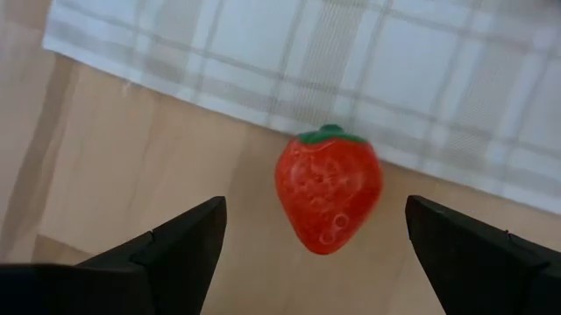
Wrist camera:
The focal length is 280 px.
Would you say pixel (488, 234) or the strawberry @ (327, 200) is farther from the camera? The strawberry @ (327, 200)
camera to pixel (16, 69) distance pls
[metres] 0.142 metres
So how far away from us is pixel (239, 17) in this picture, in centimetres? 12.9 centimetres
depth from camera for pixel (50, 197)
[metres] 0.146 metres
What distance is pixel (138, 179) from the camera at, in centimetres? 14.1 centimetres
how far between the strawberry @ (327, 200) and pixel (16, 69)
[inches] 6.6 inches
